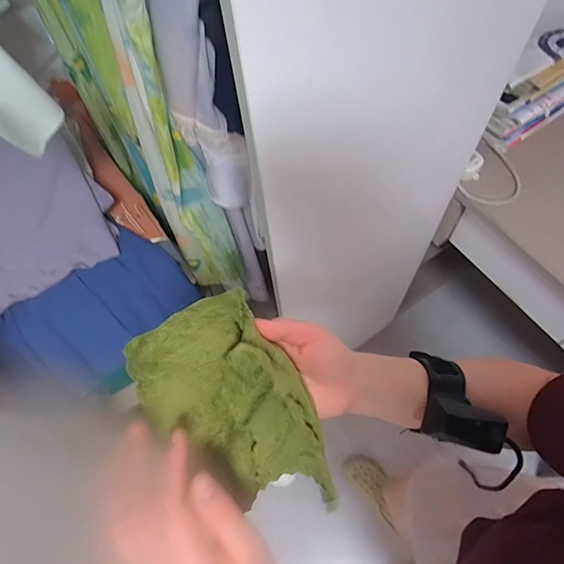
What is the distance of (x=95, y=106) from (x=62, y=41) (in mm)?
103

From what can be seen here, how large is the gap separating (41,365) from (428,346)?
1.164m

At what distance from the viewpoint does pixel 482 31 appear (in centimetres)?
63.7

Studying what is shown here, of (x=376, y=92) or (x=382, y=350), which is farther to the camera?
(x=382, y=350)

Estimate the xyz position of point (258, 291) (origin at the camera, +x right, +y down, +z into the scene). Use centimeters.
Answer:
(-5.2, 2.0, 93.0)

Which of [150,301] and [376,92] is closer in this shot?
[150,301]

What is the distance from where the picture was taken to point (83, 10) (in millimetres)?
472

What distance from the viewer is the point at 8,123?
38.9 centimetres

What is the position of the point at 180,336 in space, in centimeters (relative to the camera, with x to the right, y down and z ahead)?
(-7.0, 3.8, 28.4)

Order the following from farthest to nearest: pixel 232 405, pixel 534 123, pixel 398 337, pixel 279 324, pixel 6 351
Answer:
pixel 398 337, pixel 534 123, pixel 6 351, pixel 279 324, pixel 232 405

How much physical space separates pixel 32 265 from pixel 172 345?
15.85 inches

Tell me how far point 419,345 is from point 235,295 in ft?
4.032

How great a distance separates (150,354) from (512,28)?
65.4cm

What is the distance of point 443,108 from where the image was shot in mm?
759

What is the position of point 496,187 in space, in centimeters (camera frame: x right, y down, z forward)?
(43.1, -19.0, 82.8)

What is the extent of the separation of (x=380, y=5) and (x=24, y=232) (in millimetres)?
748

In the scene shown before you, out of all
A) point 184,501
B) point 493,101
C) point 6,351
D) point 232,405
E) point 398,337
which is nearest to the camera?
point 184,501

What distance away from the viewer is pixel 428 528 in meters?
0.570

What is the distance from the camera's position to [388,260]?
44.69 inches

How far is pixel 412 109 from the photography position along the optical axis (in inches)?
32.15

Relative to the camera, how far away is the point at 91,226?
600 mm

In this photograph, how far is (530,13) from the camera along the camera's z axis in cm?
54.0
